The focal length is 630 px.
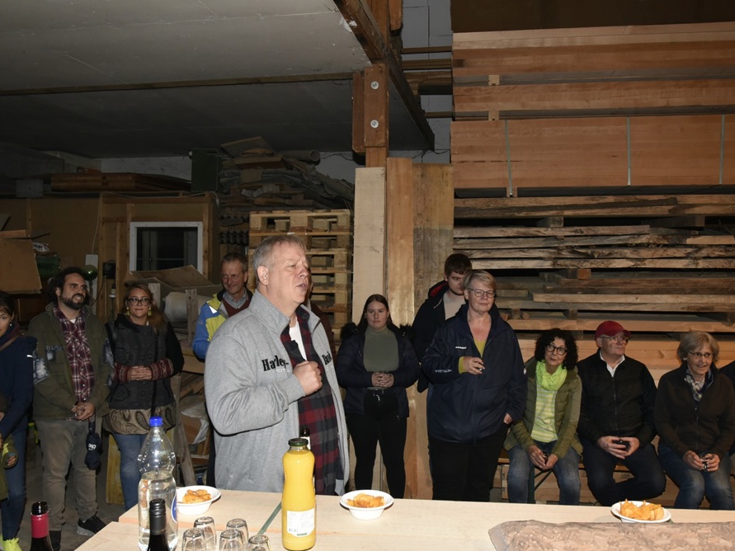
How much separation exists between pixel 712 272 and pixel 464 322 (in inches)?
135

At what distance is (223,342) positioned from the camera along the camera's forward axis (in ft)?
9.34

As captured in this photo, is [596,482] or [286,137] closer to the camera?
[596,482]

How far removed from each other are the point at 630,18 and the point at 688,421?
7125 mm

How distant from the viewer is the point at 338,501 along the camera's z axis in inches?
108

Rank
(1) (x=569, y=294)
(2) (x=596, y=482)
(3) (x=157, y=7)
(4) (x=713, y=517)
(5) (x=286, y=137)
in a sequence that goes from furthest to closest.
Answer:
1. (5) (x=286, y=137)
2. (1) (x=569, y=294)
3. (2) (x=596, y=482)
4. (3) (x=157, y=7)
5. (4) (x=713, y=517)

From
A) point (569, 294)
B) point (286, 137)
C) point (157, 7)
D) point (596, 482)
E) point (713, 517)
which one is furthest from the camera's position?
point (286, 137)

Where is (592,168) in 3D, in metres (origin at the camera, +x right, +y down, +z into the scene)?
(2.08, -0.99, 5.76)

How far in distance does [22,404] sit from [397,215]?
3381 millimetres

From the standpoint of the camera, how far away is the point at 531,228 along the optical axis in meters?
5.98

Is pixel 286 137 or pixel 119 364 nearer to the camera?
pixel 119 364

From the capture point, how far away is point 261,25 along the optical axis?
15.1 feet

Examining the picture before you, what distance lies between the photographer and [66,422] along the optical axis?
16.6ft

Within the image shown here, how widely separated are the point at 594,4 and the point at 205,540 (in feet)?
32.9

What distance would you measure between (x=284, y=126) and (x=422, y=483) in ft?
17.5

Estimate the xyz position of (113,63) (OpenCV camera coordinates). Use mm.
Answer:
(-2235, -1865, 5586)

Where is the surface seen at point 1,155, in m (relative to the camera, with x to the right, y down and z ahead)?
(-5.71, -1.88, 9.97)

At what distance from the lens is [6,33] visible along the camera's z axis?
15.8 ft

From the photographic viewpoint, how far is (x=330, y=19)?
4477 millimetres

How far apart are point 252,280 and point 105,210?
4150 millimetres

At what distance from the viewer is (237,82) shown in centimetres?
613

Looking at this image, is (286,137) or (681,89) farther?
(286,137)

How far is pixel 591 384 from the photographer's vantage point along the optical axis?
512 cm
